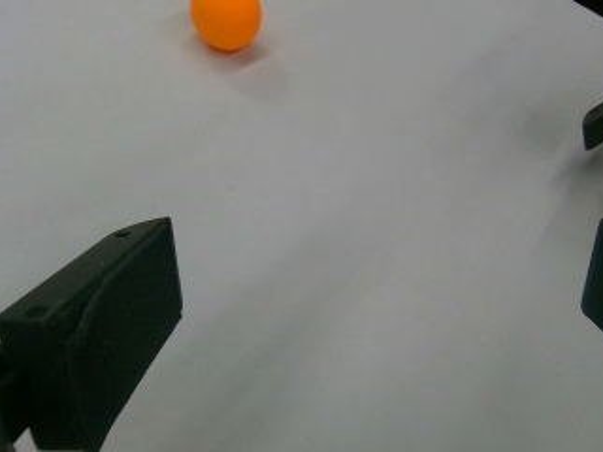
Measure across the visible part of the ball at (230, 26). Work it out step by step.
True size: about 3.6 cm
Opposite edges: (195, 26), (259, 26)
Size in pixels = 259 - 195 = 64 px
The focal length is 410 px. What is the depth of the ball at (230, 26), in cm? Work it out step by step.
Depth = focal length * true size / size in pixels = 410 * 3.6 / 64 = 23.1 cm
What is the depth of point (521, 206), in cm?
23.9
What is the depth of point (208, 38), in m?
0.234
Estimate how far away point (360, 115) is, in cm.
24.8
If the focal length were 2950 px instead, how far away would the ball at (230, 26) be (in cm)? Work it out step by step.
Depth = focal length * true size / size in pixels = 2950 * 3.6 / 64 = 165.9 cm
